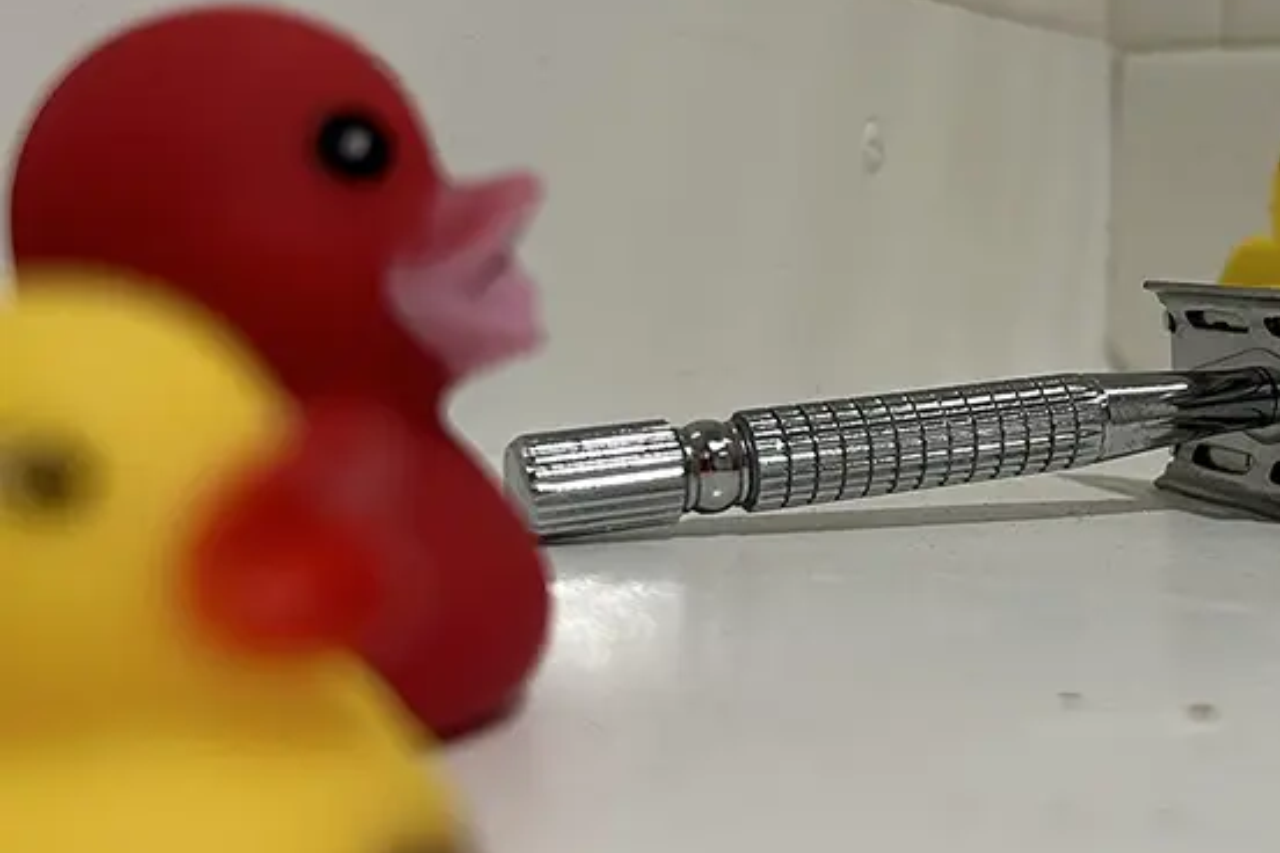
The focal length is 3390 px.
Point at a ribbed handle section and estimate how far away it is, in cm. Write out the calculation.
Position in the image: (917, 439)
Opposite edges: (747, 464), (1102, 418)
Span in the image = sqrt((1102 - 747)^2 + (464 - 418)^2) = 358 px
Actual span: about 3.6 cm
Depth = focal length * actual span / span in the image = 3390 * 3.6 / 358 = 34.1 cm
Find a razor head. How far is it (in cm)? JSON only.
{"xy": [1278, 406], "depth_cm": 36.1}
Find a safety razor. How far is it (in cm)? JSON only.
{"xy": [1211, 411], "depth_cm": 36.3}
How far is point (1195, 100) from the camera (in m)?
0.501
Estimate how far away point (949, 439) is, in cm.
34.1
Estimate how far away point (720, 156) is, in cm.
39.4
